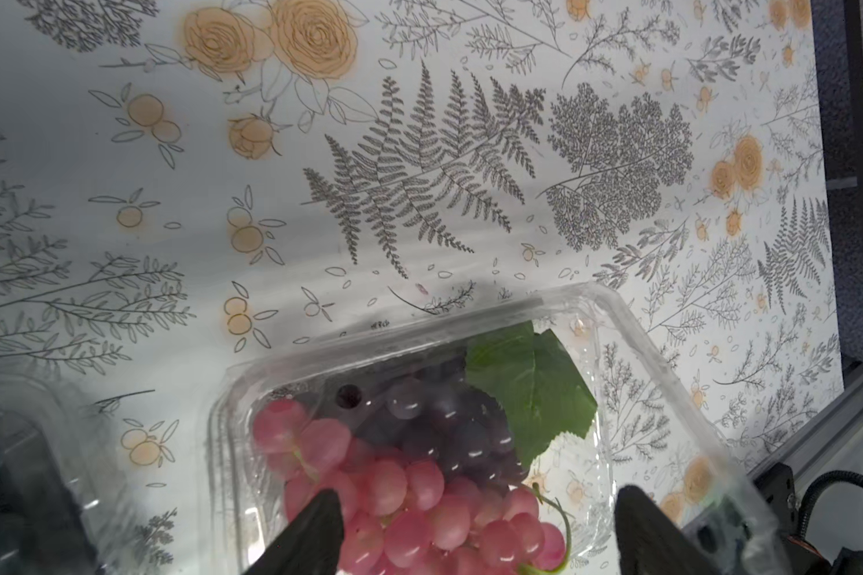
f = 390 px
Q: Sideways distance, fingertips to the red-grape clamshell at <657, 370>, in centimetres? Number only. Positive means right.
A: 14.5
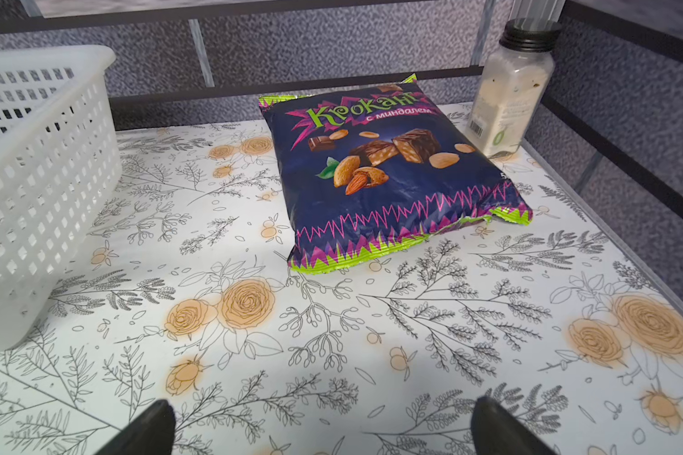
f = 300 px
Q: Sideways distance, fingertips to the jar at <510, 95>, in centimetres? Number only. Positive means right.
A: 17.2
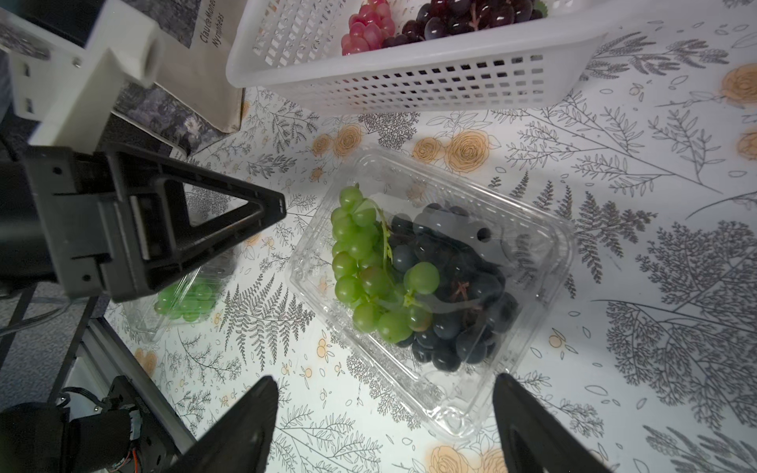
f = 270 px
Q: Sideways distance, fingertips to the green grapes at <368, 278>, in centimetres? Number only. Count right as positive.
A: -1.1
